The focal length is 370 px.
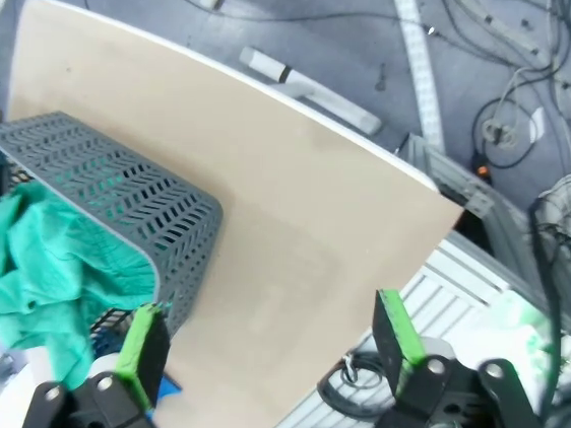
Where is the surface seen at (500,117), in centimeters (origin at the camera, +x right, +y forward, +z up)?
(66.0, 97.6, 30.3)

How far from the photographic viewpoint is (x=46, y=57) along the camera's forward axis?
37.7 centimetres

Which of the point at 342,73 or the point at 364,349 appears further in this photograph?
the point at 342,73

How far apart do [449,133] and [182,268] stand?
1.003 metres

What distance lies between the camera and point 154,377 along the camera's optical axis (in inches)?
4.38

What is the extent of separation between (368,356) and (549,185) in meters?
0.901

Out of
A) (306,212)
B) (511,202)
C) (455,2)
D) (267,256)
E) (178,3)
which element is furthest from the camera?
(178,3)

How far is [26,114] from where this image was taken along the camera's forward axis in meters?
0.425

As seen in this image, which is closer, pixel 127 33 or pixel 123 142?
pixel 127 33

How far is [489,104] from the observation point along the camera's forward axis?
97.6cm

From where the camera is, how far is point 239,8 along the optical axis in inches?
44.25

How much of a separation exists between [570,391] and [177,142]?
29.98 inches

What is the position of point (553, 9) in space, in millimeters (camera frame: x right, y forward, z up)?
(821, 784, 635)

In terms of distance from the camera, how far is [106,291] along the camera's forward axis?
32.7 cm

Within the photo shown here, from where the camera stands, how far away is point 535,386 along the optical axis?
0.420 m

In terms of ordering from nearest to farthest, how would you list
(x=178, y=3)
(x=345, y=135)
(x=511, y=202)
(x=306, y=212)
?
(x=345, y=135)
(x=306, y=212)
(x=511, y=202)
(x=178, y=3)

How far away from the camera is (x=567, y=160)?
3.075ft

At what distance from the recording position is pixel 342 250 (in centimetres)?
34.8

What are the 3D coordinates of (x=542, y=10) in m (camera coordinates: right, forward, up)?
(0.782, 0.801, 0.627)

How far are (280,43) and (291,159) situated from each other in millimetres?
954

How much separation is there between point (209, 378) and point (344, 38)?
1023 mm

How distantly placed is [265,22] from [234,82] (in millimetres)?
953
